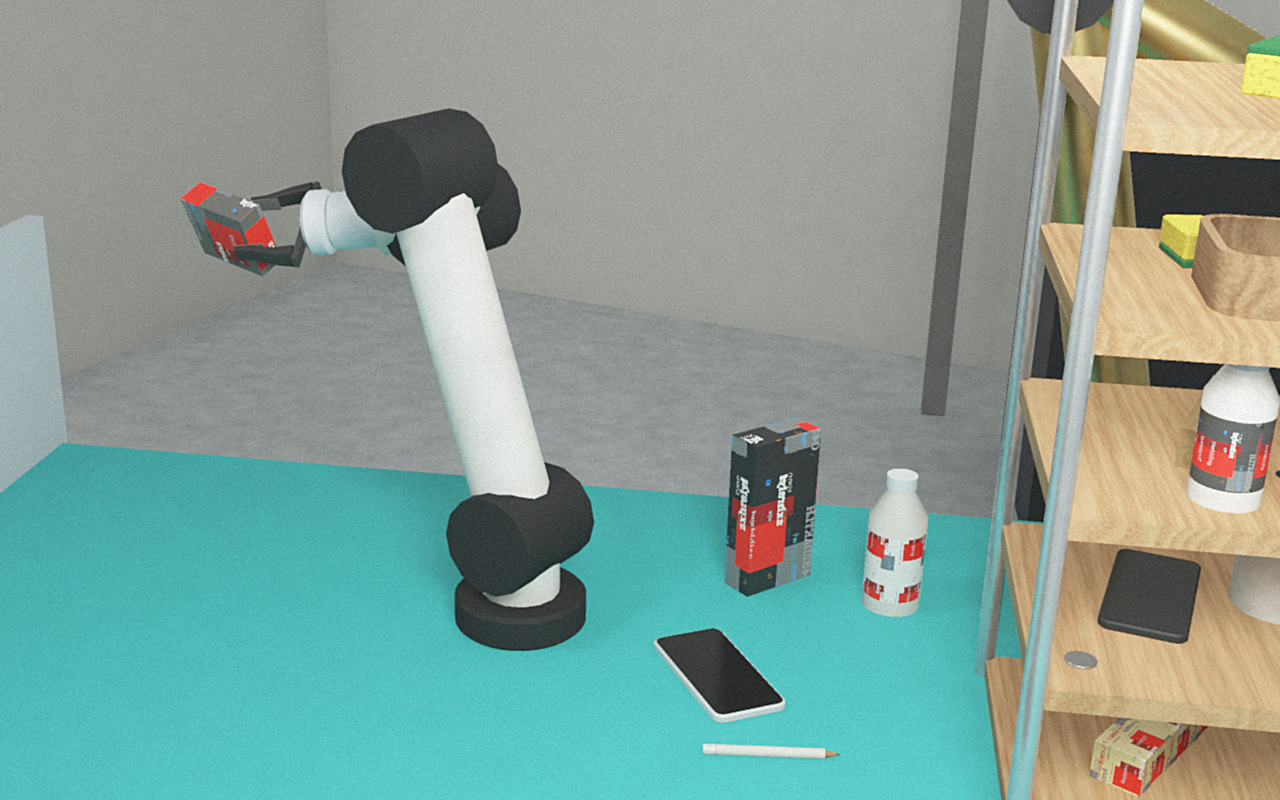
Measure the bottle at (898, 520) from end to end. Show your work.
True size ≈ 15.0 cm
Edge pixels: (889, 615), (903, 469)
Size in pixels = √((903 - 889)² + (615 - 469)²) = 147 px
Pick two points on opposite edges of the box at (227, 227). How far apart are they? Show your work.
True size ≈ 10.0 cm
Edge pixels: (185, 210), (276, 246)
Size in pixels = √((276 - 185)² + (246 - 210)²) = 98 px
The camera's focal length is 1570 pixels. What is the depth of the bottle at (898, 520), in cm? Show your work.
Distance from the camera = focal length · true size / size in pixels = 1570 · 15.0 / 147 = 160.2 cm
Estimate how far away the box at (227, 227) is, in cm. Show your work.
Distance from the camera = focal length · true size / size in pixels = 1570 · 10.0 / 98 = 160.2 cm
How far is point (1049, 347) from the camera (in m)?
3.032
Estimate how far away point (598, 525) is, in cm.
175.3
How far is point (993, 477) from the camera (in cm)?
351.9
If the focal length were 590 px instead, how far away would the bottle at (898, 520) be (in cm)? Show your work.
Distance from the camera = focal length · true size / size in pixels = 590 · 15.0 / 147 = 60.2 cm
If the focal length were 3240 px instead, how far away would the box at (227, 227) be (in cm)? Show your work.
Distance from the camera = focal length · true size / size in pixels = 3240 · 10.0 / 98 = 330.6 cm
